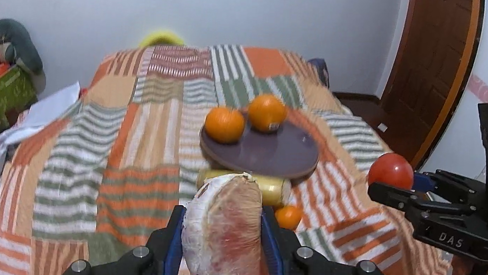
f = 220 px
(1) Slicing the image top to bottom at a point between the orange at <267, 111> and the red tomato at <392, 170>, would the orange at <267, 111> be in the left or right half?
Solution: Left.
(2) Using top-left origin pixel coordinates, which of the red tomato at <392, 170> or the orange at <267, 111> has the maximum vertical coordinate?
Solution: The red tomato.
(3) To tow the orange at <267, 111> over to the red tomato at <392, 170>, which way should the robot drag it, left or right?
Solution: Right.
